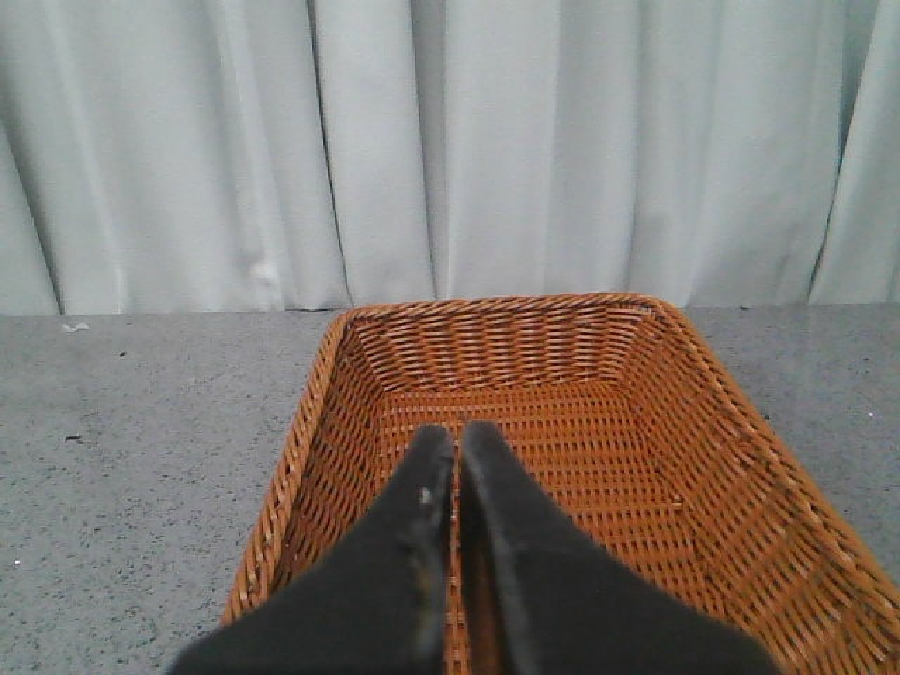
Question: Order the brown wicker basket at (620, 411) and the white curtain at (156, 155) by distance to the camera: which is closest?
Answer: The brown wicker basket

